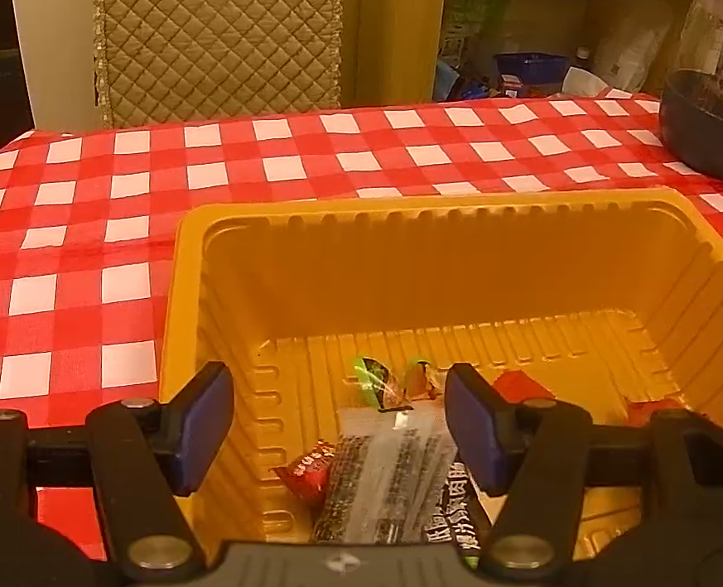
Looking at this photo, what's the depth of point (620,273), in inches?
12.9
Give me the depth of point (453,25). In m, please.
1.236
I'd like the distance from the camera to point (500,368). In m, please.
0.305
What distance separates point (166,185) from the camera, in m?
0.403
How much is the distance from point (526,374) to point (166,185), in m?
0.268
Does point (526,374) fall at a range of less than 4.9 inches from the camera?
Nope
